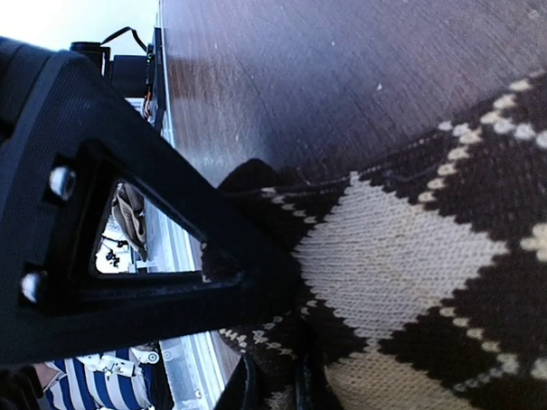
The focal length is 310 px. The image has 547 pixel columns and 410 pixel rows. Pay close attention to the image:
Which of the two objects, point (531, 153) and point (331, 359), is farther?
point (331, 359)

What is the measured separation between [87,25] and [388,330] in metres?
0.710

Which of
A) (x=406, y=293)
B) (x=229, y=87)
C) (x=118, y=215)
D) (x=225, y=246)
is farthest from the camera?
(x=118, y=215)

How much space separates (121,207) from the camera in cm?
61.4

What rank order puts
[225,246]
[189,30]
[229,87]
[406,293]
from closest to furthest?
[406,293] → [225,246] → [229,87] → [189,30]

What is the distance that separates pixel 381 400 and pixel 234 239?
0.053 metres

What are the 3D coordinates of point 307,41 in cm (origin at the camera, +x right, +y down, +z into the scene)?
(1.0, -4.7, 7.9)

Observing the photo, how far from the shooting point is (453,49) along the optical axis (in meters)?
0.039

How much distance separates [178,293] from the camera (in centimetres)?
6.7

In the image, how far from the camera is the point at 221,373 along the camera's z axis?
0.178 m

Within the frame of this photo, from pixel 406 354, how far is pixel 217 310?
0.148 ft

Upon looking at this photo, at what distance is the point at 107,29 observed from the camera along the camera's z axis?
0.502m

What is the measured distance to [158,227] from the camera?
1.265 feet

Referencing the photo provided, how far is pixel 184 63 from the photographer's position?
0.235 m

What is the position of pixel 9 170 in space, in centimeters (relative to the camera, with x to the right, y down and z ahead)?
(-5.1, -0.6, 4.3)

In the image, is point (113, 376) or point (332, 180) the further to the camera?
point (113, 376)

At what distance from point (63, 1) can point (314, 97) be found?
2.104ft

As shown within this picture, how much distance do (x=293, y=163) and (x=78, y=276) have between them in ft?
0.248

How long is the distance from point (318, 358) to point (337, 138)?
0.057 metres

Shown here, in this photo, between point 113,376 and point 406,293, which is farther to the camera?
point 113,376

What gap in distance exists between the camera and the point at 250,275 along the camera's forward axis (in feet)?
0.252

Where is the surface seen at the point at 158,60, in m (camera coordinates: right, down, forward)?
(-0.156, -0.196, 0.364)

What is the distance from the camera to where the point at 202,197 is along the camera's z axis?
71 millimetres
